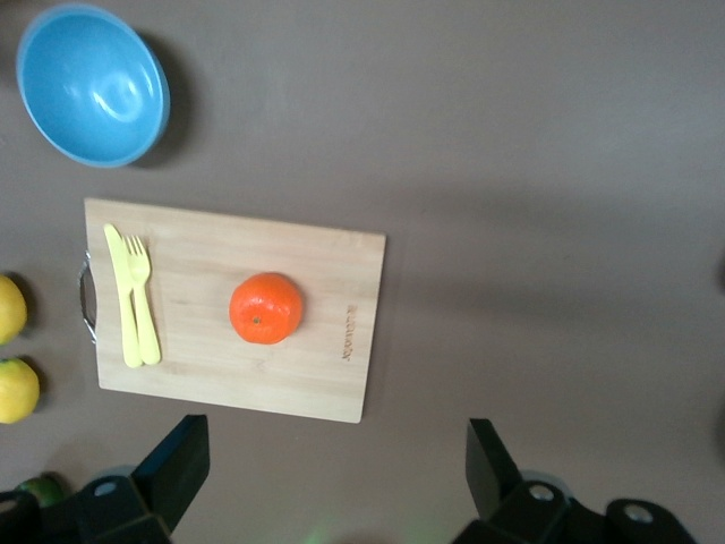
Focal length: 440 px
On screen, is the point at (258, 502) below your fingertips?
yes
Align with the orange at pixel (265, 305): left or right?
left
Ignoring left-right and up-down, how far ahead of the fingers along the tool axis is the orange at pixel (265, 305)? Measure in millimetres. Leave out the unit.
280
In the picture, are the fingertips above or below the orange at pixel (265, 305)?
below
